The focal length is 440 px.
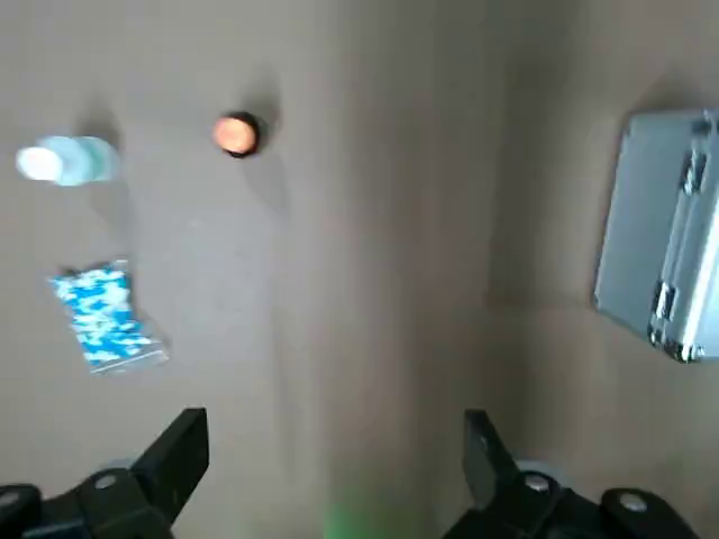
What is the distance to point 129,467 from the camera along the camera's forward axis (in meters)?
0.11

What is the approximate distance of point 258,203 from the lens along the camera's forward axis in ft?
1.65

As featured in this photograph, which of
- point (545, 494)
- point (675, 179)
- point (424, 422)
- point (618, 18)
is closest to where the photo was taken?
point (545, 494)

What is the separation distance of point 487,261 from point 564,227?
0.11 m

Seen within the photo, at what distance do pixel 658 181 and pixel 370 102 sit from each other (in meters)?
0.32

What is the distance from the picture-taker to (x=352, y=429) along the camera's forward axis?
1.988 feet

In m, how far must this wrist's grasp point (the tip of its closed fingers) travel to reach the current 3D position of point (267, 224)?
0.39

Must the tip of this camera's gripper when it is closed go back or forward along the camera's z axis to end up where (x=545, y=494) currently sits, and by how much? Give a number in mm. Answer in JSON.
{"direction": "back", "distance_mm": 64}

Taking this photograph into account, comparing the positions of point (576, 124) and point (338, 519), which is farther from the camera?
point (338, 519)

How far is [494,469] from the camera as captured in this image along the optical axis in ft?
0.35

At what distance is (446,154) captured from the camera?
506 millimetres

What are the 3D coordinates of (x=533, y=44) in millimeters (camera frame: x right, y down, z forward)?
(191, -257, 480)

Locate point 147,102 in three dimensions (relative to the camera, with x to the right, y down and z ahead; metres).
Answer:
(-0.227, -0.184, 0.459)

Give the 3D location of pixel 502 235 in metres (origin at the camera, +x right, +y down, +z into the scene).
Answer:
(0.176, -0.051, 0.543)

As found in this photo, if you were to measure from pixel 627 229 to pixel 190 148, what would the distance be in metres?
0.51

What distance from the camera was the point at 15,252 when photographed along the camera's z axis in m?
0.49

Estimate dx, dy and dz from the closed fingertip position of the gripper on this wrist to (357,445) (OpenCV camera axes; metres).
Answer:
(0.003, 0.189, 0.459)

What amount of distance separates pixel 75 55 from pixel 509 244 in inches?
20.56

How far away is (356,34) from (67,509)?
0.48m

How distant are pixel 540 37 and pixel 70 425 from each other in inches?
29.19

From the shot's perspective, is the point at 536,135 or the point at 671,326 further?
the point at 536,135

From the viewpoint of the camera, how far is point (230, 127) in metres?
0.39

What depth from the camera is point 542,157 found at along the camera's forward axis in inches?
20.42

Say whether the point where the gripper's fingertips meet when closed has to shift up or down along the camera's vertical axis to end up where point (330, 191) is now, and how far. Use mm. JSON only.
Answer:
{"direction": "up", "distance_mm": 148}

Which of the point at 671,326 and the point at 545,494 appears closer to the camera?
the point at 545,494

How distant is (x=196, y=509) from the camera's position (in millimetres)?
620

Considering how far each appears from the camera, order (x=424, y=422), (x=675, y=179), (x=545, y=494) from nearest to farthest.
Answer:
(x=545, y=494)
(x=675, y=179)
(x=424, y=422)
